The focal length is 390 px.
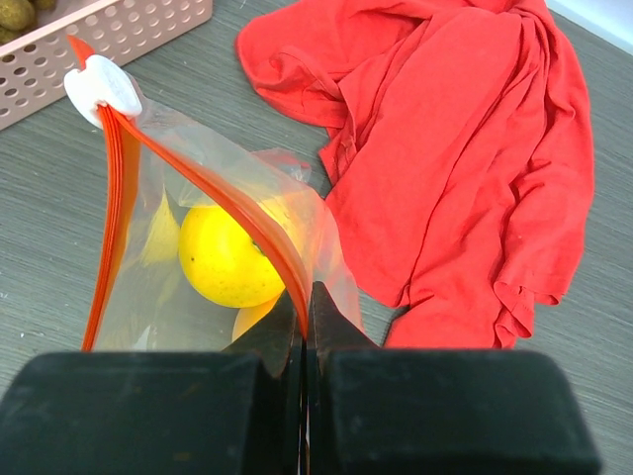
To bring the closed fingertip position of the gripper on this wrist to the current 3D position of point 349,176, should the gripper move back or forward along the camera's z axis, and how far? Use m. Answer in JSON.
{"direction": "forward", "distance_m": 0.183}

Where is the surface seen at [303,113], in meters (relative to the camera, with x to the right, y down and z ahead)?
(-0.008, -0.120, 0.361)

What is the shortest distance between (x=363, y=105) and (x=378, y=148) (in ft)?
0.163

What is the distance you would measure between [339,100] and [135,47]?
0.181m

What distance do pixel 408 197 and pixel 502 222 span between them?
0.334ft

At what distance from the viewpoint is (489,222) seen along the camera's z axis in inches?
14.44

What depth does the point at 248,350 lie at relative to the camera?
82 mm

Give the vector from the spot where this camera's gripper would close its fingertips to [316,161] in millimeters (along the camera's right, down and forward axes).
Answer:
(7, -93, 215)

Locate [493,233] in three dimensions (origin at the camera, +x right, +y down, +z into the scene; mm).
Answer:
(172, -8, 365)

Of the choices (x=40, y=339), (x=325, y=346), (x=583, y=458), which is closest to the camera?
(x=583, y=458)

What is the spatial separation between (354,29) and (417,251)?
228 mm

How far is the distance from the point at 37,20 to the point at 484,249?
42.5 cm

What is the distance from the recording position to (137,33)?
0.309m

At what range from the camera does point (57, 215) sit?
310 mm

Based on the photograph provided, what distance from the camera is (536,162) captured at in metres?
0.390

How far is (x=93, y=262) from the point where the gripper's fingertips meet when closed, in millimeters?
237

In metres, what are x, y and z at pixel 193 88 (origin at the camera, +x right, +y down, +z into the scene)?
(-0.106, -0.138, 0.349)

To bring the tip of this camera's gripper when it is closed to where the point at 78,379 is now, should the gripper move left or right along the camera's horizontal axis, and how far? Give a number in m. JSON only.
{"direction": "left", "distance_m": 0.018}

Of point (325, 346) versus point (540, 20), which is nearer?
point (325, 346)

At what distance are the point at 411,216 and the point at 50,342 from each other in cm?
31.9

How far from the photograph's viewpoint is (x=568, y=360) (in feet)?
1.293

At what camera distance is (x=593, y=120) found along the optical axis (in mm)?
446

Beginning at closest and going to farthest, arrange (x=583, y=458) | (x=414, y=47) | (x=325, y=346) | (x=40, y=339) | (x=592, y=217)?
1. (x=583, y=458)
2. (x=325, y=346)
3. (x=40, y=339)
4. (x=414, y=47)
5. (x=592, y=217)

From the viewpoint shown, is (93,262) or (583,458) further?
(93,262)

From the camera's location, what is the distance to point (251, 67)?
34.7 centimetres

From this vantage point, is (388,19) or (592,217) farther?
(592,217)

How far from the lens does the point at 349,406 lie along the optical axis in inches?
1.26
